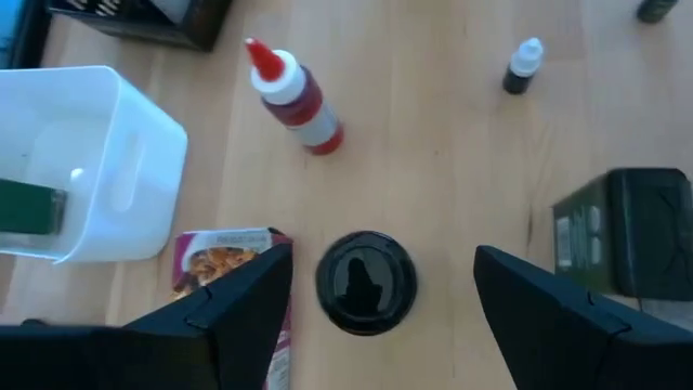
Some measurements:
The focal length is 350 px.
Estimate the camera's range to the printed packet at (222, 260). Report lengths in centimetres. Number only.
23.6
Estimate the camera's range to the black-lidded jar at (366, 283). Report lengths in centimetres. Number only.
14.8
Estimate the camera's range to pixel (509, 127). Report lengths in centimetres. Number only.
25.3
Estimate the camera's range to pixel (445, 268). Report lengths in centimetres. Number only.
24.2
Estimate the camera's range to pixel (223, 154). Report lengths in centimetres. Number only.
30.3
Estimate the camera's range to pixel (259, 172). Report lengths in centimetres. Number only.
29.1
